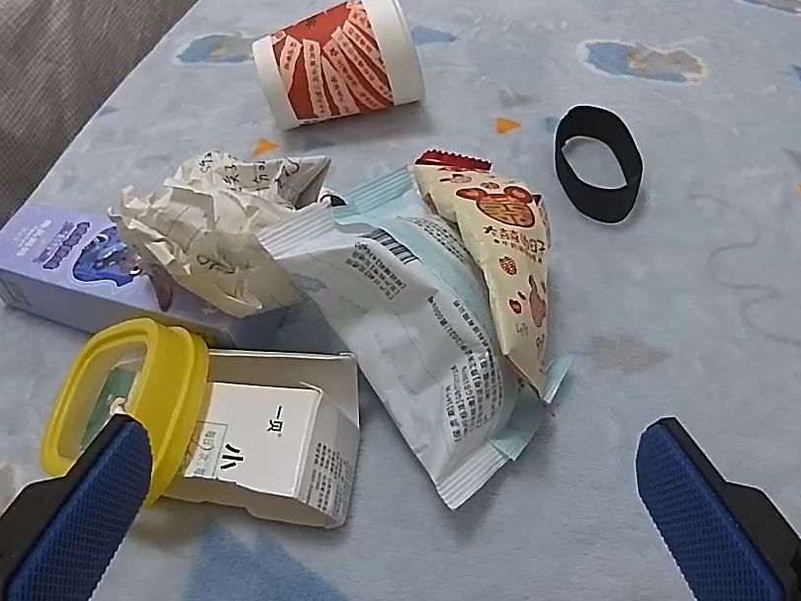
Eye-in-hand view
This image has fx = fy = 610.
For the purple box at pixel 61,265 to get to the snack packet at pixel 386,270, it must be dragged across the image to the right.
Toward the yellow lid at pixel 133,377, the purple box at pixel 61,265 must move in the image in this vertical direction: down.
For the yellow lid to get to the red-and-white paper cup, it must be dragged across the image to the right.
